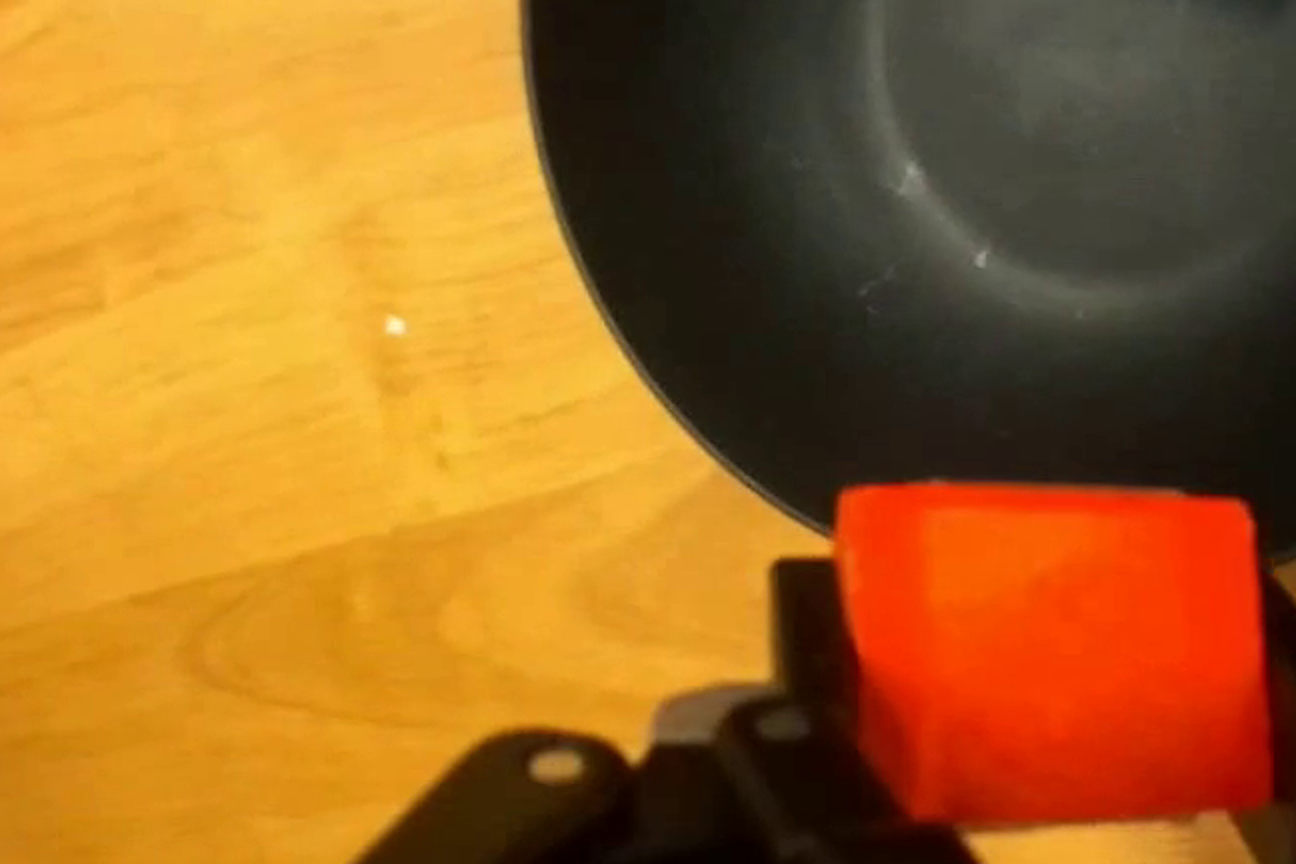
Prompt: the orange block @ (1051, 605) broader than 2 centimetres
(yes/no)
Response: yes

